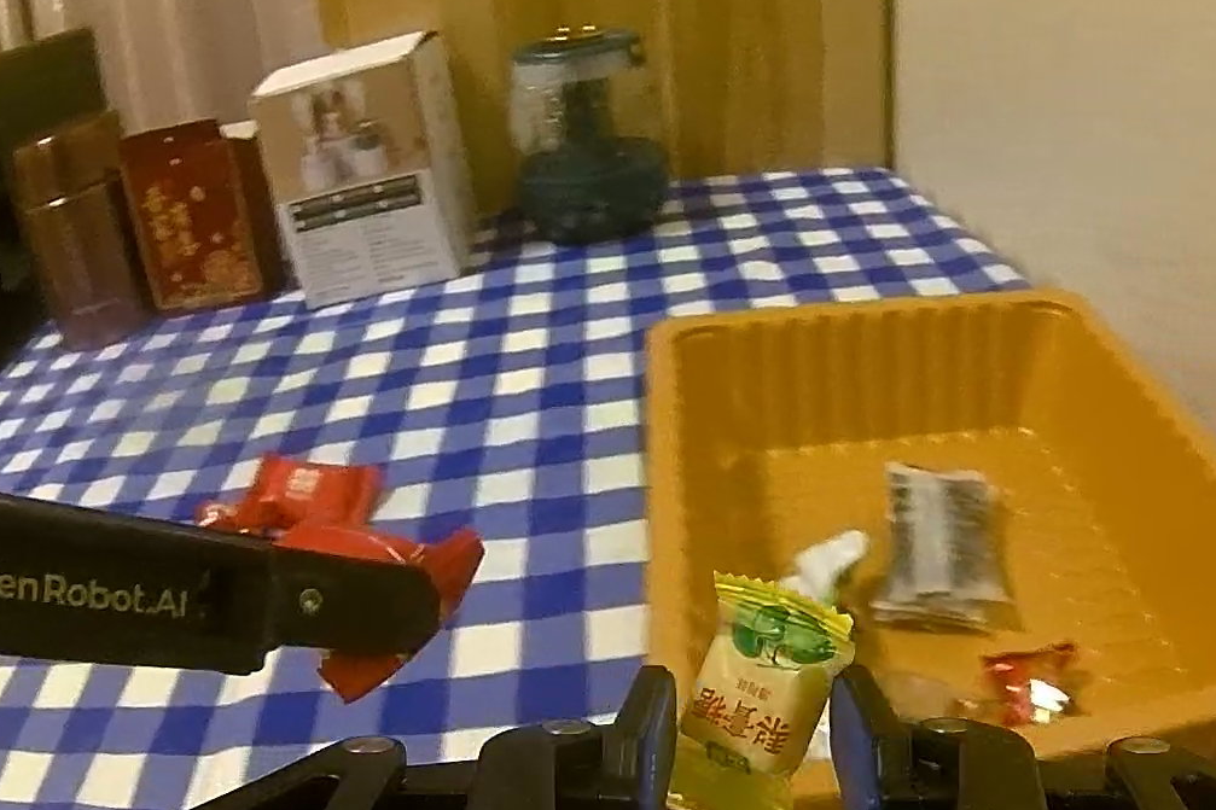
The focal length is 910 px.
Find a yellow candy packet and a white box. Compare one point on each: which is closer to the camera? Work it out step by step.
Yellow candy packet: at (778, 651), depth ≈ 14.3 cm
White box: at (362, 145), depth ≈ 59.1 cm
Compare the depths: 14.3 < 59.1
Closer: yellow candy packet
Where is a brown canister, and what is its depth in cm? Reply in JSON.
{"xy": [67, 193], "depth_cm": 57.0}
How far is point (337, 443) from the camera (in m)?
0.479
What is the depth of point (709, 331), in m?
0.417
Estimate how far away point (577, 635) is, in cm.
34.4
